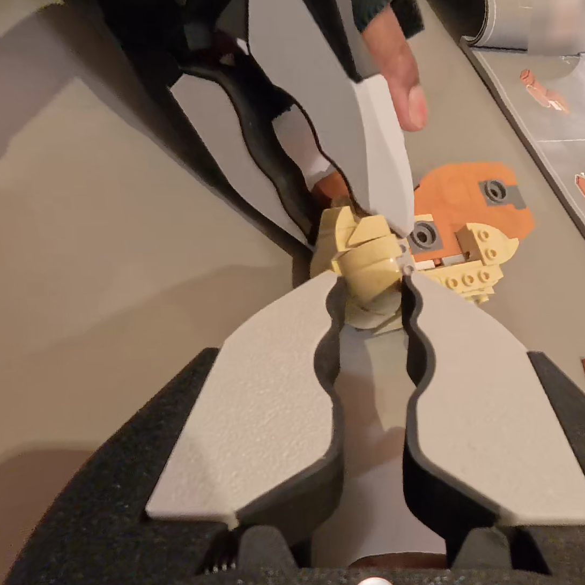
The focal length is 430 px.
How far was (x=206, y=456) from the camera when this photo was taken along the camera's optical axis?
0.074 metres

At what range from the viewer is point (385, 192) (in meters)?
0.149

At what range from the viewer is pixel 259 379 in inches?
3.48

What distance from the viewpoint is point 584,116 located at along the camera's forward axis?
29.5 cm

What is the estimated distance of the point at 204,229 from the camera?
194 mm

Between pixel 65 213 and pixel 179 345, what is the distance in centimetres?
6.9

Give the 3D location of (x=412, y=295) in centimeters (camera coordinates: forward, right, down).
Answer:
(11.3, 3.3, 0.1)

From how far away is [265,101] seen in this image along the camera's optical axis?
0.178 metres

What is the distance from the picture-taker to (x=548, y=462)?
63mm

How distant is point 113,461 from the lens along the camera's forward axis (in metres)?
0.076

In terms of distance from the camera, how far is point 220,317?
176 mm

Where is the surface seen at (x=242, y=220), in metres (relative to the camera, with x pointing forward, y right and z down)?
(0.199, -0.020, -0.031)

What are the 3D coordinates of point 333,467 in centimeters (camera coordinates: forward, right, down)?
(7.1, 0.7, 2.9)

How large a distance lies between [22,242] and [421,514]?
168mm

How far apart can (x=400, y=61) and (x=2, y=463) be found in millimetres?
178
